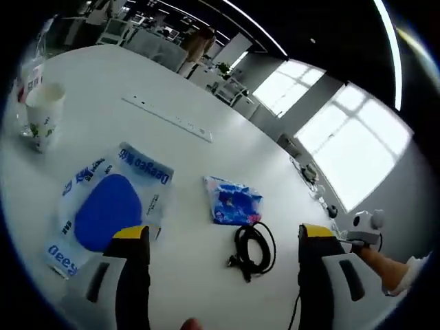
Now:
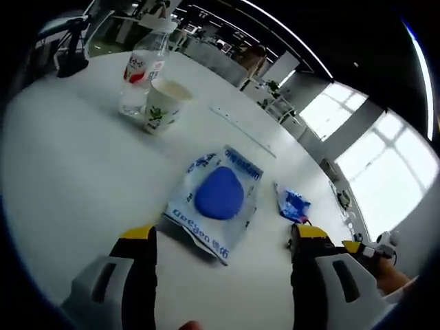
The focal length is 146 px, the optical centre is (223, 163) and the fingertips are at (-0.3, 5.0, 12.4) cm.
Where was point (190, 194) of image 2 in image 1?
[67, 224]
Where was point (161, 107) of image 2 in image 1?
[33, 121]
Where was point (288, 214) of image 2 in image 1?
[228, 219]
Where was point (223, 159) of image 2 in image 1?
[116, 163]
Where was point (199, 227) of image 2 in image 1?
[78, 266]
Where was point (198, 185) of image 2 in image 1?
[78, 209]
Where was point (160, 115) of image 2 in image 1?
[36, 130]
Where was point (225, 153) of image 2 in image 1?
[119, 154]
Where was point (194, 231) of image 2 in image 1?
[70, 273]
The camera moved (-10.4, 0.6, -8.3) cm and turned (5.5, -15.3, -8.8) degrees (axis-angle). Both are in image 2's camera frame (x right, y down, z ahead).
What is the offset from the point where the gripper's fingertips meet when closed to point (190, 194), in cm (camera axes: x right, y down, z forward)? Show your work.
In image 1: (67, 224)
Lens distortion: too large to triangulate
Depth by eye ≈ 19.1 cm
Right of the camera ≈ -4.6 cm
Down from the camera ≈ 4.3 cm
From the fingertips = (right, down, depth) − fingertips = (-4.6, 4.3, 19.1) − (-0.3, 5.0, 12.4) = (-4.3, -0.7, 6.7) cm
If I closed now, would that point be between the fingertips? no
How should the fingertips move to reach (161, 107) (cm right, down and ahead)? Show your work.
In image 1: (33, 121)
Lens distortion: too large to triangulate
Depth by eye ≈ 18.3 cm
Right of the camera ≈ -8.8 cm
Down from the camera ≈ -8.0 cm
From the fingertips = (right, down, depth) − fingertips = (-8.8, -8.0, 18.3) − (-0.3, 5.0, 12.4) = (-8.5, -13.0, 5.9) cm
If I closed now, would that point be between the fingertips? no
